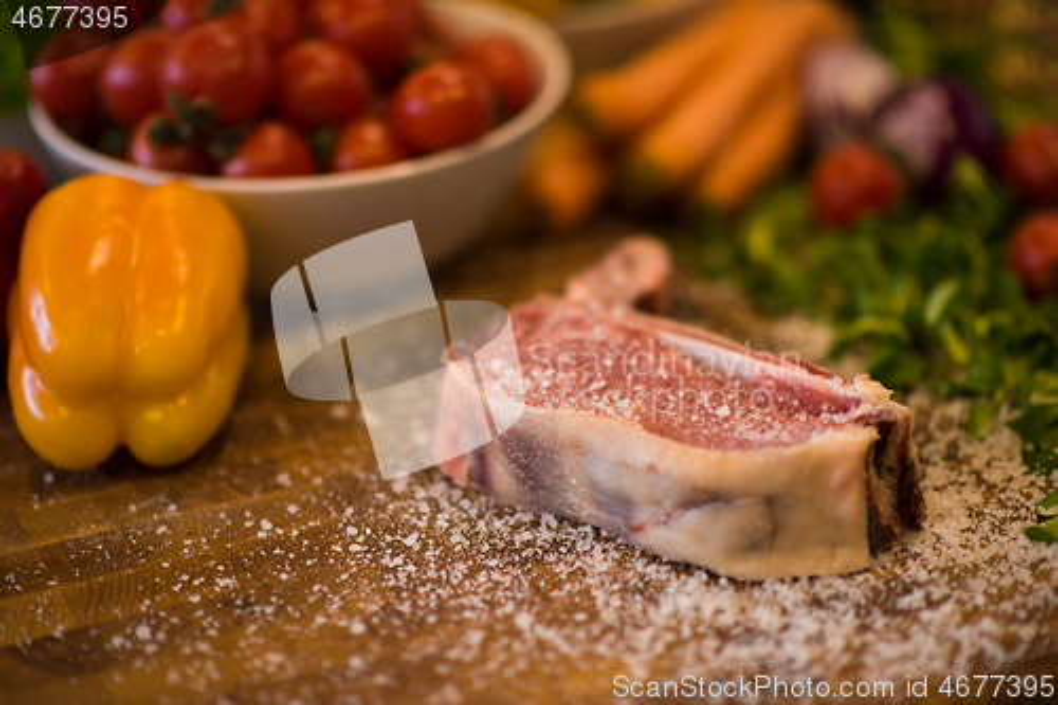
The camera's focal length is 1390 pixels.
Q1. Please report the distance between the lens and the orange carrot at x=754, y=149. Report lengths in millimeters. Just the number.
A1. 654

Q2. What depth does the camera see the yellow bell pepper at x=128, y=322 at? Report lengths in millimeters. Just the number.
A2. 457

Q3. Estimate the distance between the camera and the spot at pixel x=720, y=439. Report lengths in millimeters. Just the number.
A3. 425

Q4. Need depth of the cherry tomato at x=219, y=70 from the camera. Report lengths in millimeters. Just the number.
A4. 497

